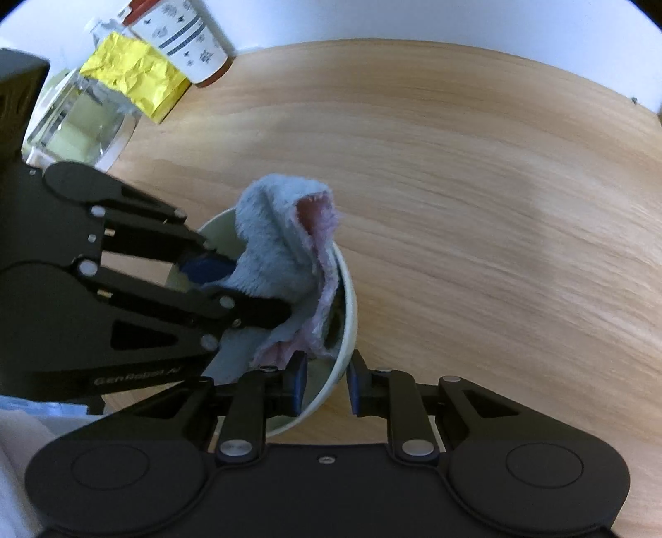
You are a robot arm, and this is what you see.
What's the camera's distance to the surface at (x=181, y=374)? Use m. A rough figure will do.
0.10
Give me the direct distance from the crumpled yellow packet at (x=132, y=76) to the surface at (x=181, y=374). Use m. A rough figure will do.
0.48
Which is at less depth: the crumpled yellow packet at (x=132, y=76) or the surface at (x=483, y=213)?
surface at (x=483, y=213)
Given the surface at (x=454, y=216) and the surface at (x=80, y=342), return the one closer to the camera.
surface at (x=80, y=342)
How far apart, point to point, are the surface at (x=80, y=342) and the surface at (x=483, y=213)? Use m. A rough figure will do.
0.22
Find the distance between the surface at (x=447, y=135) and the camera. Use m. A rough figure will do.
0.21
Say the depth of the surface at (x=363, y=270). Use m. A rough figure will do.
0.21
